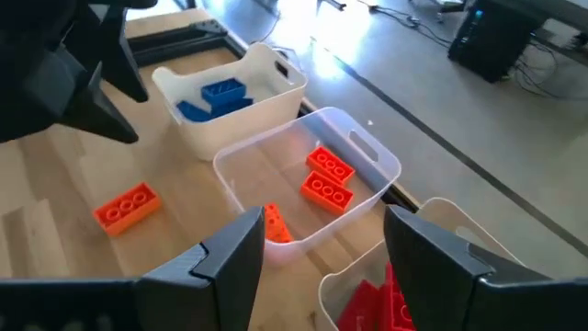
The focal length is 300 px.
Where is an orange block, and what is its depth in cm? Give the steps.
Location: (127, 210)
Edge pixels: (119, 195), (136, 223)
Size in the image = sqrt((136 - 119)^2 + (223 - 195)^2) = 33 px
Physical size: about 3.9 cm
Distance from the camera = focal length * physical size / size in the image = 300 * 3.9 / 33 = 35.5 cm
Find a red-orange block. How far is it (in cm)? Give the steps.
Location: (322, 189)
Edge pixels: (305, 180), (346, 205)
Size in the image = sqrt((346 - 305)^2 + (205 - 180)^2) = 48 px
Physical size: about 6.5 cm
Distance from the camera = focal length * physical size / size in the image = 300 * 6.5 / 48 = 40.6 cm
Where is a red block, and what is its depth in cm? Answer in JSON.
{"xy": [364, 295], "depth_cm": 31.5}
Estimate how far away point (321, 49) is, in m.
2.46
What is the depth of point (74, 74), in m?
0.17
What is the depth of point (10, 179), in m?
0.37
